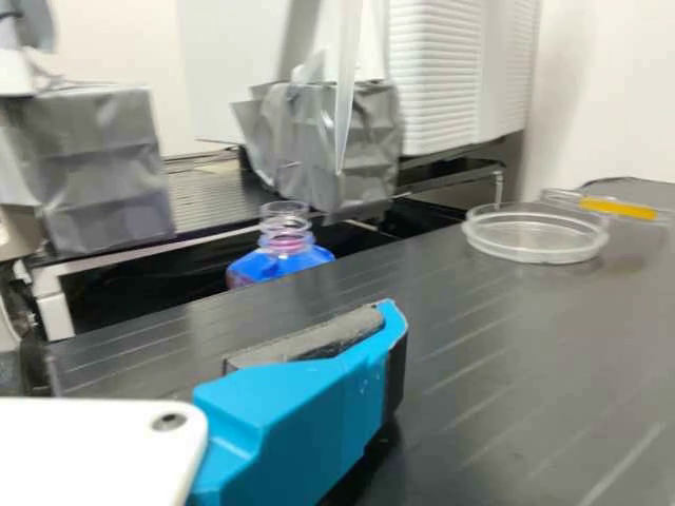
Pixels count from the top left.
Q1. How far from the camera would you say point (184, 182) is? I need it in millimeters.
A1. 619 mm.

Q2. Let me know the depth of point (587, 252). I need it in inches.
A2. 11.8 in from the camera.

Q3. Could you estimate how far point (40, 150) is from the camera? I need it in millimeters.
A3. 307 mm, roughly.

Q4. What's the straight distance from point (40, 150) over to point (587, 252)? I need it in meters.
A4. The distance is about 0.363 m.

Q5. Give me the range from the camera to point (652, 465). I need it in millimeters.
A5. It's about 137 mm away.

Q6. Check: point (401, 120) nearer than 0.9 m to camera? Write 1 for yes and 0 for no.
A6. 1

